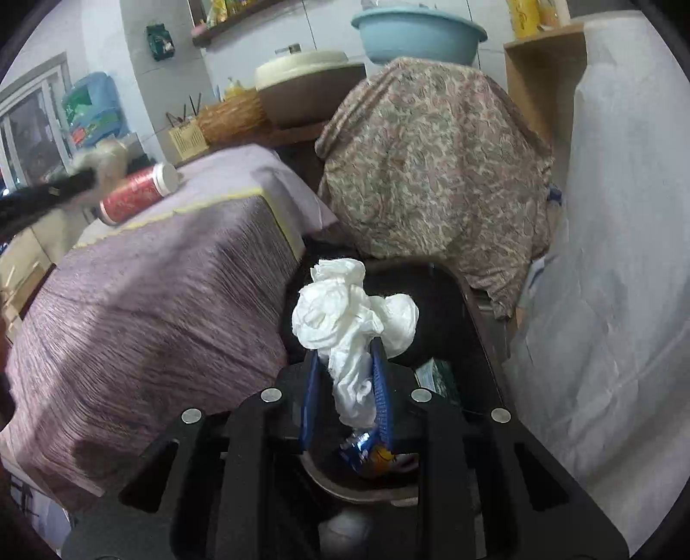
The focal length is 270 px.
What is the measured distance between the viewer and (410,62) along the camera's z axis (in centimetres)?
38.5

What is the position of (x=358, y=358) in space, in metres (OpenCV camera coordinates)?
(0.005, 0.032, 0.104)

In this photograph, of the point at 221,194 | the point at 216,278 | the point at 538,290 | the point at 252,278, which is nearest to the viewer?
the point at 216,278

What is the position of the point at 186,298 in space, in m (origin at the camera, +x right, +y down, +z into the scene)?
(-0.110, 0.014, 0.160)

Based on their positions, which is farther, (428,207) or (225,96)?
(225,96)

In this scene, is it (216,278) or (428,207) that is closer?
(216,278)

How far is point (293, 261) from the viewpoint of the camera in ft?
0.954

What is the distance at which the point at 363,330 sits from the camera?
0.360 ft

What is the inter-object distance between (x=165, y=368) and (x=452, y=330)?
35.0 cm

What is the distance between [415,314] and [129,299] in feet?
0.729

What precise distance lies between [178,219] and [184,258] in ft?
0.387

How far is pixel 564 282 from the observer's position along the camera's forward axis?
0.270 metres

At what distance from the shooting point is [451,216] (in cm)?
54.9

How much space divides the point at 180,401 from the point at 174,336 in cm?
4.8

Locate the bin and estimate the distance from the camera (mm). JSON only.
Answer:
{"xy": [474, 327], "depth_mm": 268}

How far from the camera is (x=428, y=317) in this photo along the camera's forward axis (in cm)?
40.1

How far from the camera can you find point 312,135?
0.553 meters

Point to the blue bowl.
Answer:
(418, 32)

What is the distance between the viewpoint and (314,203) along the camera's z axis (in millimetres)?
339
